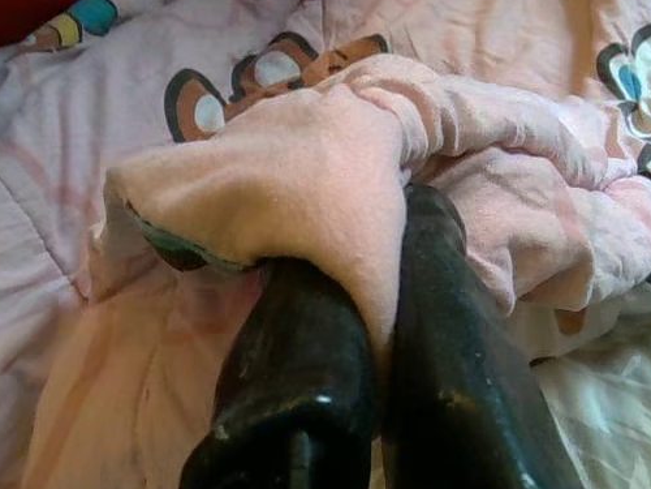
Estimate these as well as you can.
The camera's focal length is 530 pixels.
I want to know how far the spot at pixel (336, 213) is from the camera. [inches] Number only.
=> 2.4
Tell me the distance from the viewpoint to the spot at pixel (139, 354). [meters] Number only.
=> 0.279
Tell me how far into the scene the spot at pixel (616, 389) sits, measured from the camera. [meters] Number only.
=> 0.306
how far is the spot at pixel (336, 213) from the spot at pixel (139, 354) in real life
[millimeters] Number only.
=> 247
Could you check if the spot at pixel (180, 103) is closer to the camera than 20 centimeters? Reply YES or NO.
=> NO
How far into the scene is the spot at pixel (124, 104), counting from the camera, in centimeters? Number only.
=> 38.1
